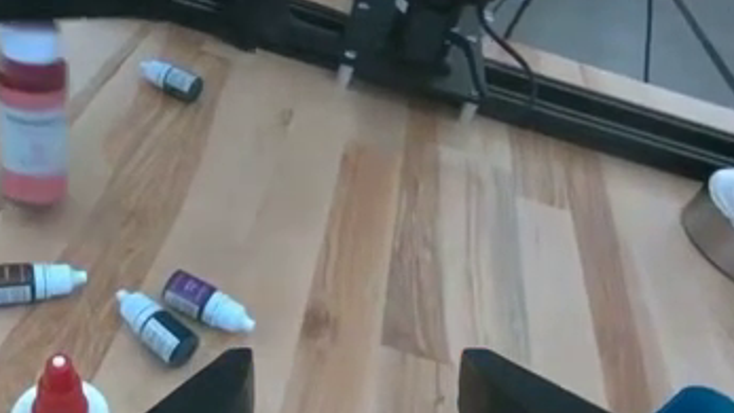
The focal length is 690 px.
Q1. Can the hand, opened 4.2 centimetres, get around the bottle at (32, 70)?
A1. Yes

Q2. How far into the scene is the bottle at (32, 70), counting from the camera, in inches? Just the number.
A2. 12.8

